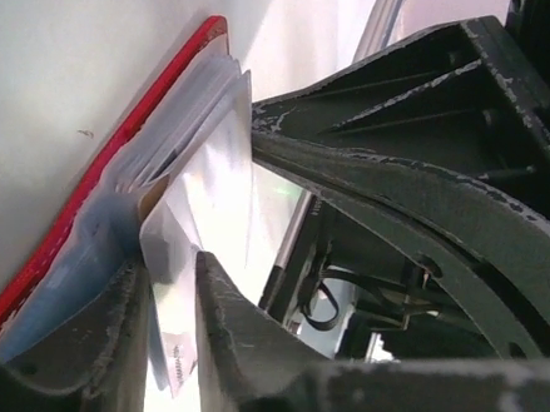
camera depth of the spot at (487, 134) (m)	0.161
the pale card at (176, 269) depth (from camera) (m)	0.151
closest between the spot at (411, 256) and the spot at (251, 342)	spot at (251, 342)
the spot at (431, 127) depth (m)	0.168
